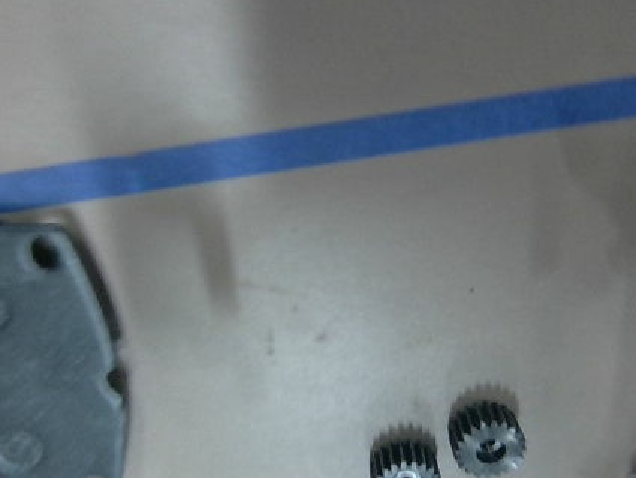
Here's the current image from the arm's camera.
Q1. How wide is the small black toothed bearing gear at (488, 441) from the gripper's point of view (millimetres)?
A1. It's about 20 millimetres across.

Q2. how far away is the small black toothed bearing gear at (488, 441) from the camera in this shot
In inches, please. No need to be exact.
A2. 8 inches.

